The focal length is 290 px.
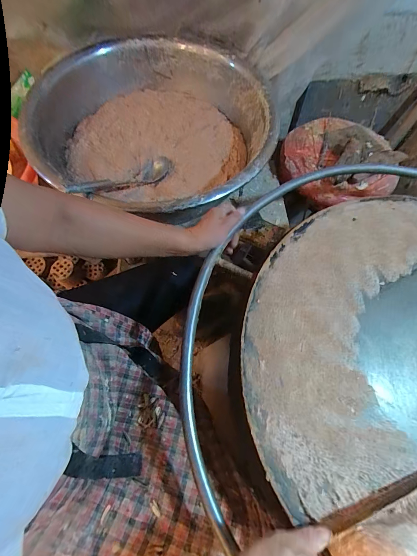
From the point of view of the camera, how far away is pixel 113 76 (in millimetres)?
879

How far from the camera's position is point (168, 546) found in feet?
1.354

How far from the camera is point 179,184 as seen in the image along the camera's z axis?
2.640 ft

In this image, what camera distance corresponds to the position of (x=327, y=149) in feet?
2.694

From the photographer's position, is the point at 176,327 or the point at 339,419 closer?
the point at 339,419

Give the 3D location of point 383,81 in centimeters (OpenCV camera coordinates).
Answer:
(55.8, -62.5, 93.0)

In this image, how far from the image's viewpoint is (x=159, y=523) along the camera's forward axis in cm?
42.1

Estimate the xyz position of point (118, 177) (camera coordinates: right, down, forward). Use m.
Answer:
(-0.243, -0.271, 0.789)

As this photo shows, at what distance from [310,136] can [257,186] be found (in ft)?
0.669

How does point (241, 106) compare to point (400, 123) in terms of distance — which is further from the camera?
point (400, 123)

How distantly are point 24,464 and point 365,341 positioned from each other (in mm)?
448

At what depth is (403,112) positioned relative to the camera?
104.1 cm

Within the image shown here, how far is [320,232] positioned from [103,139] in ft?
2.152

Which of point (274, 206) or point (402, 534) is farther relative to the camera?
point (274, 206)

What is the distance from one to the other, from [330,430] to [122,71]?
1052mm

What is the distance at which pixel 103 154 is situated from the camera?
0.811 meters

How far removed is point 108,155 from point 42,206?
0.507 metres

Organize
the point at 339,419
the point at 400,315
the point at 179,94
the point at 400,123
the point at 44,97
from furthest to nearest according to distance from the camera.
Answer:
the point at 400,123 > the point at 179,94 > the point at 44,97 > the point at 400,315 > the point at 339,419

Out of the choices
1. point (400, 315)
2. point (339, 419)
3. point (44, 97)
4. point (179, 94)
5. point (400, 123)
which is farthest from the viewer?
point (400, 123)

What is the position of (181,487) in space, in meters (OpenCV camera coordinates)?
(-0.041, 0.318, 0.444)

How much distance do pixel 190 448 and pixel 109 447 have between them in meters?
0.142

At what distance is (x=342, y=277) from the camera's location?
0.493 meters

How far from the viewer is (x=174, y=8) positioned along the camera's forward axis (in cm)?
81.3
